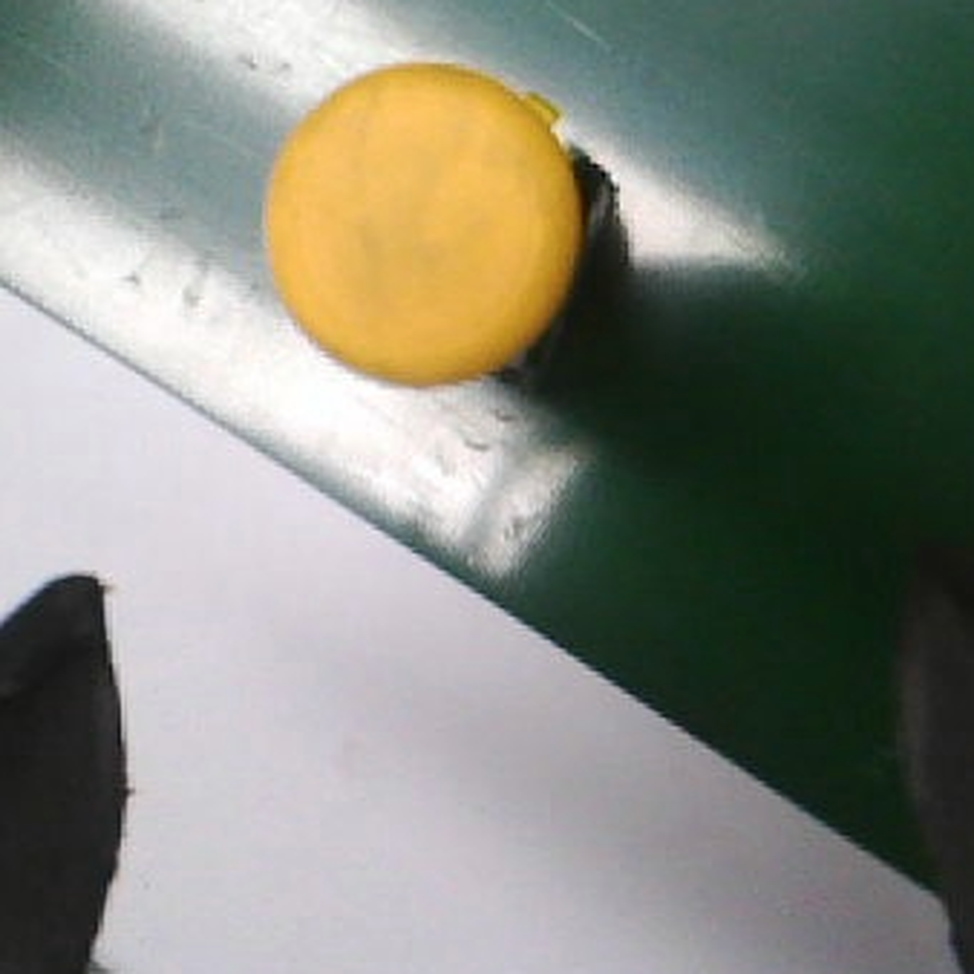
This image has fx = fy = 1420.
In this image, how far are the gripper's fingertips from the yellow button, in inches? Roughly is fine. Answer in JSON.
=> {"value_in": 2}
